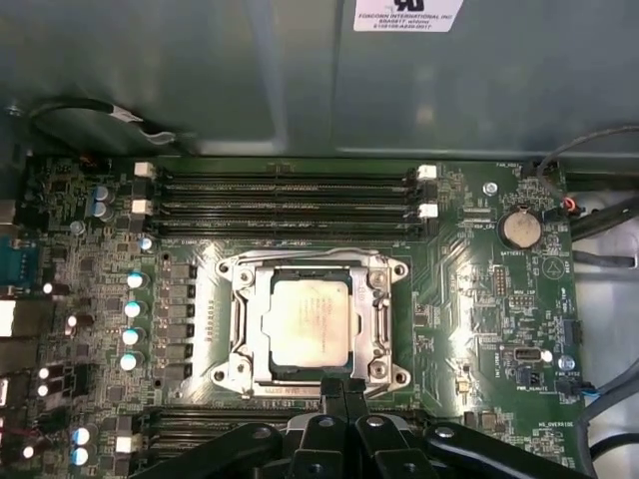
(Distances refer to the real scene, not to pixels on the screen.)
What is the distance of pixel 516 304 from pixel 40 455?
10.14 inches

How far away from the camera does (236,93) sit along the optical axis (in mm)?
164

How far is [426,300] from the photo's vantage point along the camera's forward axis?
21.1 cm

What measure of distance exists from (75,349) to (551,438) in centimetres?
25.1

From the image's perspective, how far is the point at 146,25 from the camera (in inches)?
4.94

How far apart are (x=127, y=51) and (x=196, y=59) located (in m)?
0.024

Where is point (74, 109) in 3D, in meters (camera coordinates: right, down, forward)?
(-0.108, -0.060, 0.174)

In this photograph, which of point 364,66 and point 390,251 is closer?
point 364,66

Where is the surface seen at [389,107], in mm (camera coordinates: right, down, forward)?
(31, -59, 171)

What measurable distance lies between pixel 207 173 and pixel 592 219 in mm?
221

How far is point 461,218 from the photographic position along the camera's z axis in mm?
218

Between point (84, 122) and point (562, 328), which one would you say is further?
point (562, 328)

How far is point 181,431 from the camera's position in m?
0.198

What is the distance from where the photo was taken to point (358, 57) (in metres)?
0.137

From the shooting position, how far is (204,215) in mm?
216

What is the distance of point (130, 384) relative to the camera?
0.203 metres

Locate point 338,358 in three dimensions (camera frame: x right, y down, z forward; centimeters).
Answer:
(1.1, 5.7, 19.8)

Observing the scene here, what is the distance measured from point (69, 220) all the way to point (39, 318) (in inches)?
2.14

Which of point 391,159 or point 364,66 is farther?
point 391,159

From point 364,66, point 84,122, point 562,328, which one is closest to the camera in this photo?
point 364,66

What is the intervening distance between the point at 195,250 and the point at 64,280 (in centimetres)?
7.2

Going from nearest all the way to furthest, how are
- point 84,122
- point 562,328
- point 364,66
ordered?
point 364,66
point 84,122
point 562,328

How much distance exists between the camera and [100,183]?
0.220 metres
